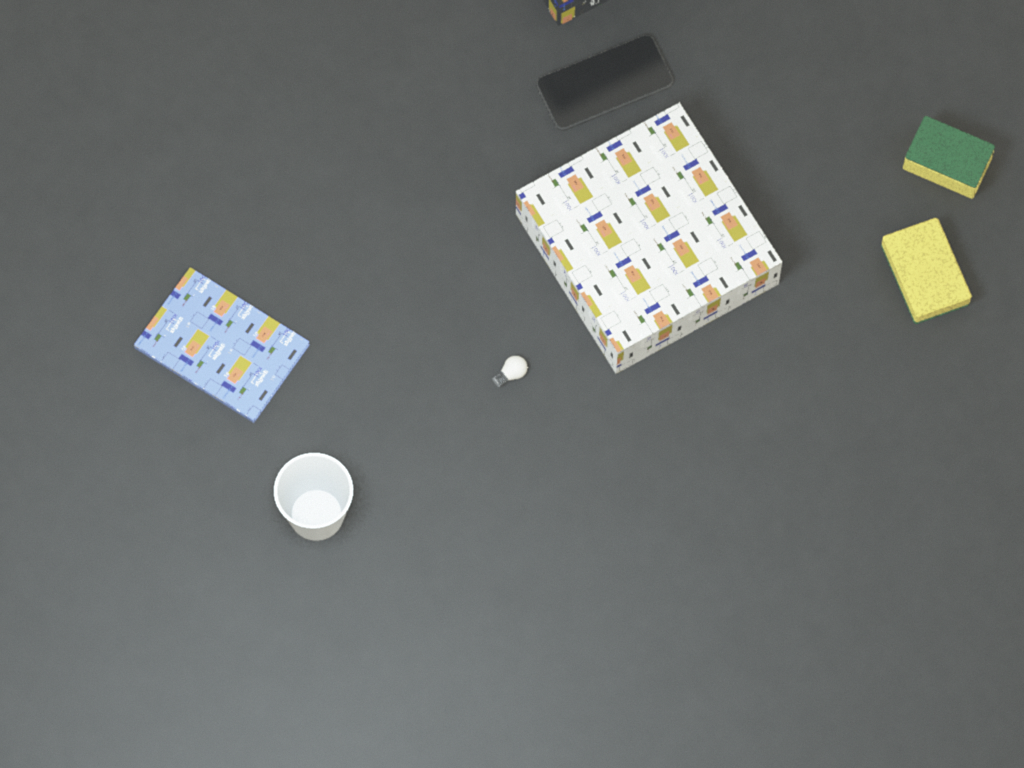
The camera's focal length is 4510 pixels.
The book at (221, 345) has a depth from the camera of 18 ft.
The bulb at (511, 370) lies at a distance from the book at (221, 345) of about 1 ft.
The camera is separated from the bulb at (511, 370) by 18 ft.
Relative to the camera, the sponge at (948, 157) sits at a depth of 18 ft.
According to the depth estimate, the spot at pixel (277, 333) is 18 ft from the camera.
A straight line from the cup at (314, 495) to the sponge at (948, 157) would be 3 ft long.
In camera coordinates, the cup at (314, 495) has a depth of 17 ft.
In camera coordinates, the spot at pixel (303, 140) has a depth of 18 ft.
